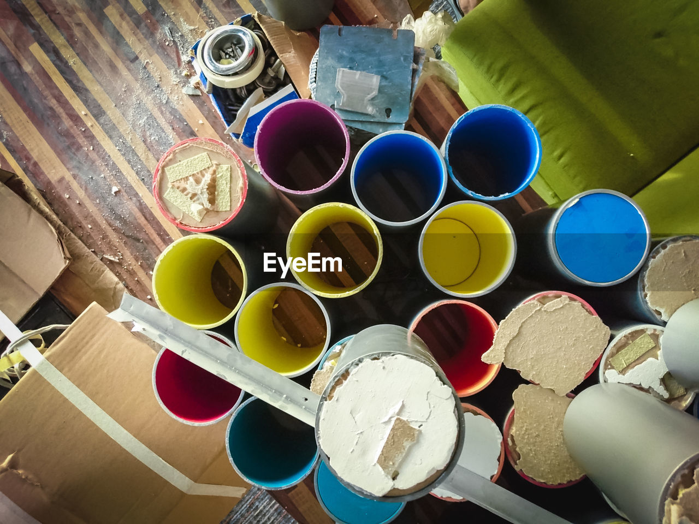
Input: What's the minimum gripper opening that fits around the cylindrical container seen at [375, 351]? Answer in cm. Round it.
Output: Roughly 10 centimeters.
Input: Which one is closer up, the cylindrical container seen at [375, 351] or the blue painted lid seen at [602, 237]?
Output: That's the cylindrical container.
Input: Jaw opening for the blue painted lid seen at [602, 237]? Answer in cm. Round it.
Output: About 10 centimeters across.
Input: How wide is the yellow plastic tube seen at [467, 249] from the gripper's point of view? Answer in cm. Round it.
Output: Close to 12 centimeters.
